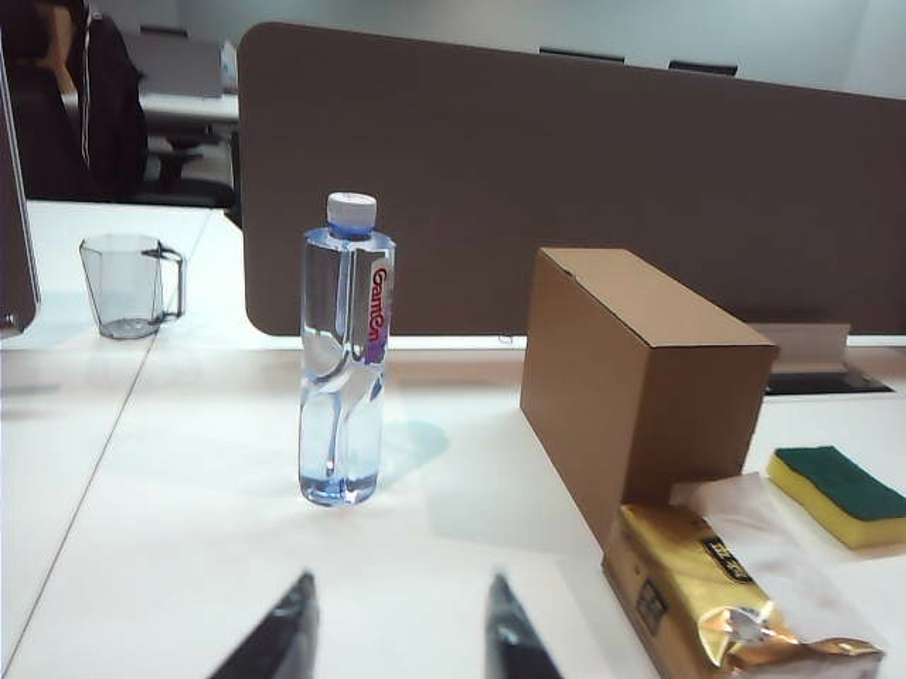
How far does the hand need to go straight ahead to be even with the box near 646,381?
28.3cm.

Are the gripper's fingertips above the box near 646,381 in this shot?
No.

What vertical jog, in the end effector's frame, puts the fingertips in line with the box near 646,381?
Down: 14.2cm.

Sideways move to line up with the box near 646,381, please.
Right: 12.2cm.

